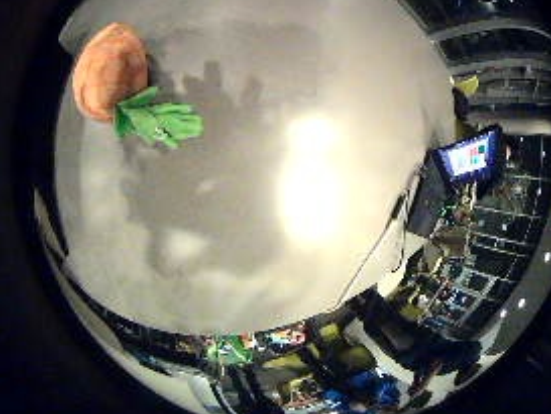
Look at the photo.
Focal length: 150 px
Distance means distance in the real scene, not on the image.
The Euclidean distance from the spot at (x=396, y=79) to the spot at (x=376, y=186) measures 26 cm.
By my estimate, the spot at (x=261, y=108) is 15 cm from the camera.
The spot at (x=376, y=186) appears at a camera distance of 25 cm.
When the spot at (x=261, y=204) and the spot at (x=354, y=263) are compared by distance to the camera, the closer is the spot at (x=261, y=204).
